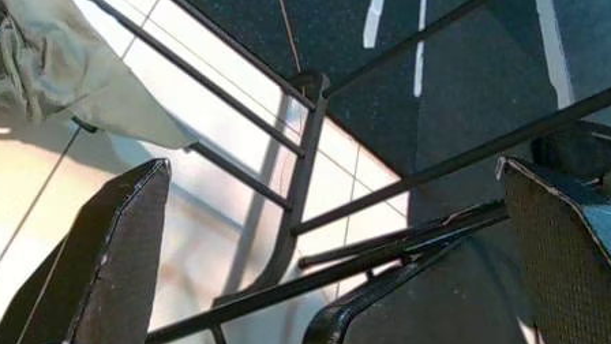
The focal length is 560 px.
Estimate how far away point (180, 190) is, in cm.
93.3
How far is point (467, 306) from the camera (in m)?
0.637
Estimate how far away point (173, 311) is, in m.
0.851
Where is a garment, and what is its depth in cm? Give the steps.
Location: (48, 66)
Opposite edges: (26, 114), (106, 44)
Span in pixels = sqrt((106 - 26)^2 + (114 - 44)^2) = 106 px
Actual span: about 13.5 cm
Depth = focal length * actual span / span in pixels = 560 * 13.5 / 106 = 71.3 cm
